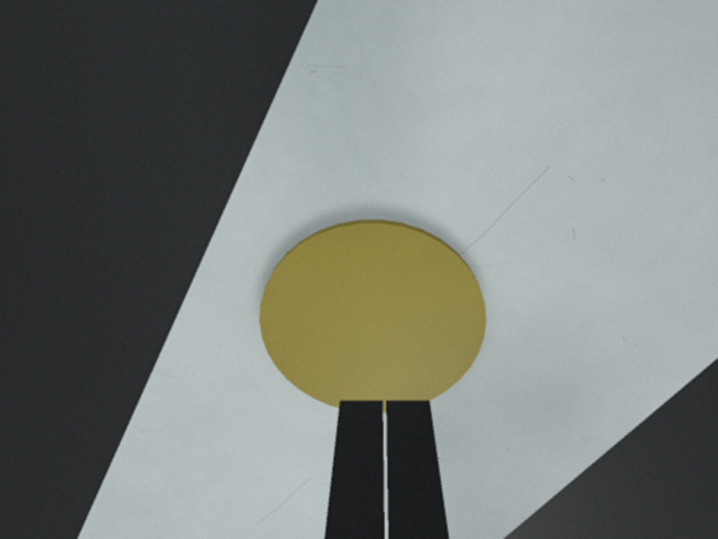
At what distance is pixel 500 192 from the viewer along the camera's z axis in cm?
16.4

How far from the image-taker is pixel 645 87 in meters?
0.146

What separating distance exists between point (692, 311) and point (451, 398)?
0.341 feet

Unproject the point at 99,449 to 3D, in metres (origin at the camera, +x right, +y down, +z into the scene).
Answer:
(-0.132, 0.092, 0.233)

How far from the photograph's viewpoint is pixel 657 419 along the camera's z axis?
21.1cm

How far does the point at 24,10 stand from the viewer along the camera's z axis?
14.3 cm

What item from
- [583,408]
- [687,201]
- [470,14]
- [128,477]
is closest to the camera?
[470,14]

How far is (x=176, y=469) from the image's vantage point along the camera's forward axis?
23.7 centimetres

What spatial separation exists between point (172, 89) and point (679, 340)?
219 millimetres

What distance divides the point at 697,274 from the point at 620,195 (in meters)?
0.048

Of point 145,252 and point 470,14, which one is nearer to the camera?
point 470,14

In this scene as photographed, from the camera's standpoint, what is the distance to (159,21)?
0.468 feet

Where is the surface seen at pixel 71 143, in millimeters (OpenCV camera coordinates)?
(-102, -45, 161)

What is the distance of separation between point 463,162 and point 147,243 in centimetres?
12.4

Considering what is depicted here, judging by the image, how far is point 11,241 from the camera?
7.08 inches

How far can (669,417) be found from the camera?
0.210 metres

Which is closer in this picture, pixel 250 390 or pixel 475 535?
pixel 250 390

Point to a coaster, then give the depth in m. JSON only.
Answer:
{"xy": [373, 313], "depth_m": 0.184}
